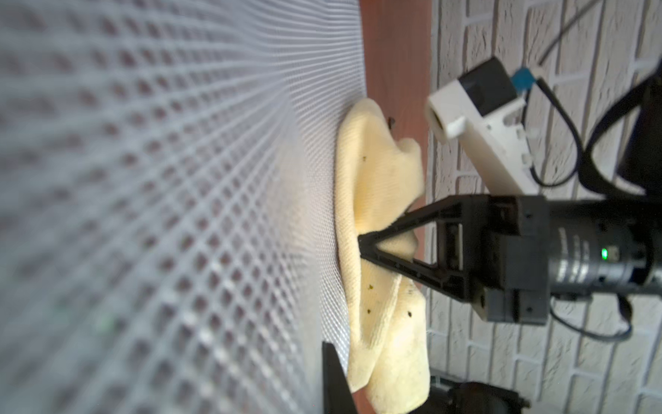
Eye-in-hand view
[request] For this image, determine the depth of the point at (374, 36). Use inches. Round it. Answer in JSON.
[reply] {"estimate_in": 8}
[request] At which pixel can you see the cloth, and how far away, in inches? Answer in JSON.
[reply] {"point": [373, 173], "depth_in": 6}
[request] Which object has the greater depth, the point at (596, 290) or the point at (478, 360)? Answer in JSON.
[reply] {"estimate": "point at (478, 360)"}
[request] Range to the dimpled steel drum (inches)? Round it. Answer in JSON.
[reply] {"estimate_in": null}
